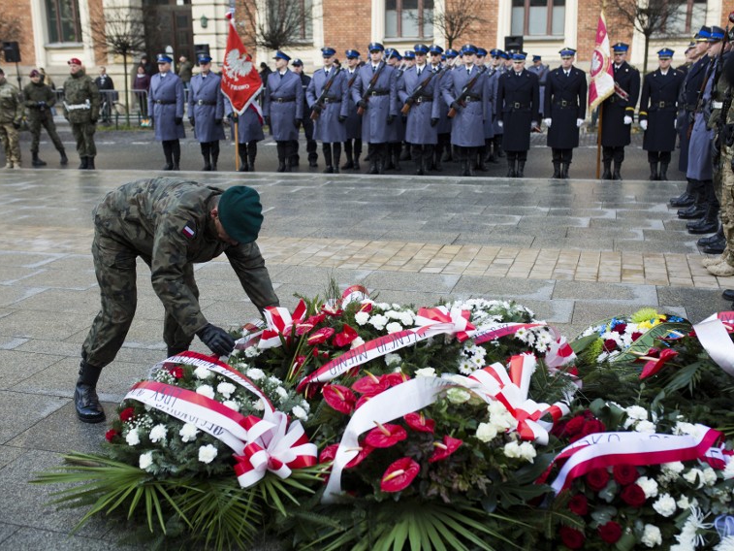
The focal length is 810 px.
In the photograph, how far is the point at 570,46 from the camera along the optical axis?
83.5 feet

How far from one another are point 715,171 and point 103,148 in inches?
599

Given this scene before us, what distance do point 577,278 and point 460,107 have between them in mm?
7571

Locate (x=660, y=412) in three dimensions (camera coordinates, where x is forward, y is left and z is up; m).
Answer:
(2.94, -1.07, -0.50)

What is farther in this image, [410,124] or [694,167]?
[410,124]

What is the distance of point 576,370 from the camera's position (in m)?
3.56

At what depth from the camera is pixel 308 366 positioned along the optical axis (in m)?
3.44

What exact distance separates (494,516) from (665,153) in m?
10.8

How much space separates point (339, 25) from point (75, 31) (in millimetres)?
10841

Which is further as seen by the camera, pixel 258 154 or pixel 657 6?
pixel 657 6

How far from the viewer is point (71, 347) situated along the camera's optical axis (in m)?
5.02

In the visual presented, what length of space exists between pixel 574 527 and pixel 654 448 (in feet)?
1.34

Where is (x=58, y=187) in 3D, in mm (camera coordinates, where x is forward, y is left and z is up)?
(12282, 4641, 1321)

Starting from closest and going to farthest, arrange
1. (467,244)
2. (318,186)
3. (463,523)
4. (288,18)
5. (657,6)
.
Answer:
(463,523)
(467,244)
(318,186)
(657,6)
(288,18)

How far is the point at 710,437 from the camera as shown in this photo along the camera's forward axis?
8.95 ft

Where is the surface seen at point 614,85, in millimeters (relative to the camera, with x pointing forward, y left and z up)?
(12188, -3732, 2861)

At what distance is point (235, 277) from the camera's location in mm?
6724

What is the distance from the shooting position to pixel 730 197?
684 cm

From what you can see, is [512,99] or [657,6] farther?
[657,6]

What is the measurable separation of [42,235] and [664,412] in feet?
24.1

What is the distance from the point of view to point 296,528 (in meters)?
2.73

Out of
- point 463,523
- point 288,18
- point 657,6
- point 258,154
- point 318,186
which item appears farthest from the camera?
point 288,18

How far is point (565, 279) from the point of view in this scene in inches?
248
